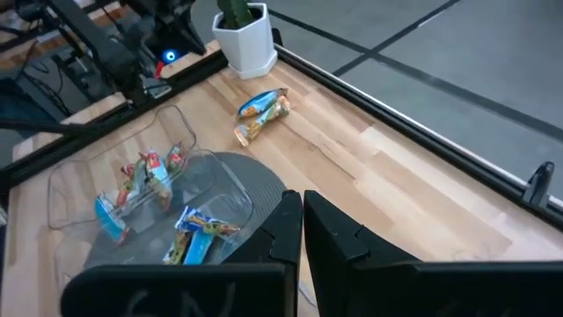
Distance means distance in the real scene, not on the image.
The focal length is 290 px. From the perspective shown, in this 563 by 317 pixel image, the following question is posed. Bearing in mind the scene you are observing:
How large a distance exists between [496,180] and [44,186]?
88.5 centimetres

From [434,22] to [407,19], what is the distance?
0.20 metres

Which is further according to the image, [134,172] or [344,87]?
[344,87]

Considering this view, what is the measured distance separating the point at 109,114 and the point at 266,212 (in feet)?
1.80

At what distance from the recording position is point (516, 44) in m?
1.85

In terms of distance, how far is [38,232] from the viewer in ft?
1.84

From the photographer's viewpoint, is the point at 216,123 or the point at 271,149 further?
the point at 216,123

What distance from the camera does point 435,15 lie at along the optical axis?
2271 mm

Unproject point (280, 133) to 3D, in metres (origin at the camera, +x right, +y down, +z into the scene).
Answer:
(0.001, -0.047, 0.590)

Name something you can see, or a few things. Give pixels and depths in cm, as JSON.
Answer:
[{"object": "green plant", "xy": [236, 13], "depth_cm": 64.1}]

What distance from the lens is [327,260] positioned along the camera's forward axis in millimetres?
76

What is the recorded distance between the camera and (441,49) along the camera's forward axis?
78.08 inches

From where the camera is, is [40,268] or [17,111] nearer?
[40,268]

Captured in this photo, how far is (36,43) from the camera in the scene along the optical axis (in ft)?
4.36

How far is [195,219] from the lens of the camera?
0.45m

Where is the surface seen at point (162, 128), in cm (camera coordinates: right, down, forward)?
(-28.4, -6.8, 69.2)

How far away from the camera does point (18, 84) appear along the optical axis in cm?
138.3

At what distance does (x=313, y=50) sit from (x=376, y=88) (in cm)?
72.1
